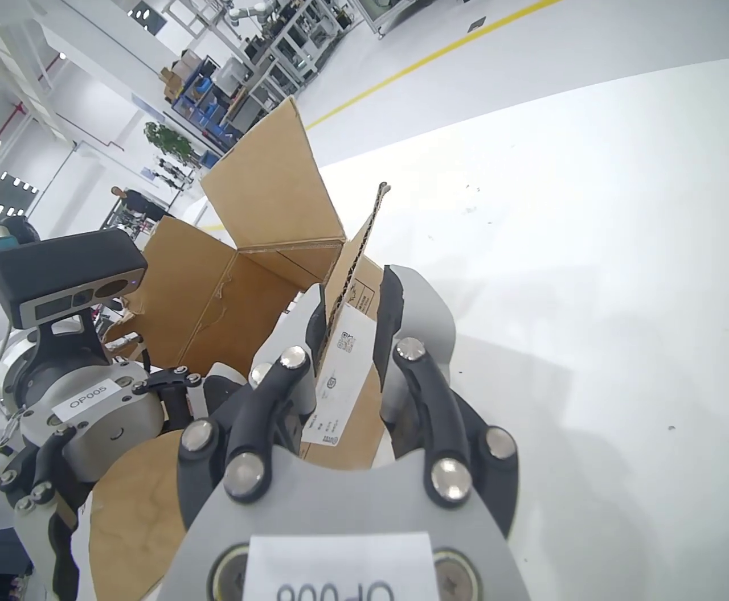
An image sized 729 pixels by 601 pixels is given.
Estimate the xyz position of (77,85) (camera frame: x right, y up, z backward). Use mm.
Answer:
(-5341, 4061, -4758)

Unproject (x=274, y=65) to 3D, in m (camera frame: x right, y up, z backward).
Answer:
(-1.209, 3.485, -4.015)

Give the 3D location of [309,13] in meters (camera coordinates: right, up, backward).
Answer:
(-0.646, 4.171, -3.806)

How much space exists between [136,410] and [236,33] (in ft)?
19.747

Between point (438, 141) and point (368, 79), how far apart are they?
108.04 inches

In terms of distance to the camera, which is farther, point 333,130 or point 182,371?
point 333,130

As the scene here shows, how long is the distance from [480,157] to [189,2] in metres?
6.026

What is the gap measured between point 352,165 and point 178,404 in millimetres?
639

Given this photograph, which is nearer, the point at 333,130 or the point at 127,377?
the point at 127,377

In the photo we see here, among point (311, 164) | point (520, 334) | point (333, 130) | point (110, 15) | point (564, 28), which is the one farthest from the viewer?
point (110, 15)

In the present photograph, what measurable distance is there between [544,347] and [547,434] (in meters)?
0.075

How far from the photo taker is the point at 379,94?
7.358 ft

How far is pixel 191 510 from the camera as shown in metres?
0.055

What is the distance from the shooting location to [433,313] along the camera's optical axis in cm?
9.5

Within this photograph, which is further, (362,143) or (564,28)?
(362,143)

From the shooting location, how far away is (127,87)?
396.5 cm

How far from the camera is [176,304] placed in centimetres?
43.4

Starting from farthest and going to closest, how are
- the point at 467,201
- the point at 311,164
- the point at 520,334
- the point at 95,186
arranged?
the point at 95,186, the point at 467,201, the point at 520,334, the point at 311,164

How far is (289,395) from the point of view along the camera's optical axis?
0.074m

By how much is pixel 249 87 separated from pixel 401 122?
12.397ft

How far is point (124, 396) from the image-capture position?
6.72 inches

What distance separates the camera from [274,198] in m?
0.305

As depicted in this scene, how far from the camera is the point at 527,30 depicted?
53.24 inches
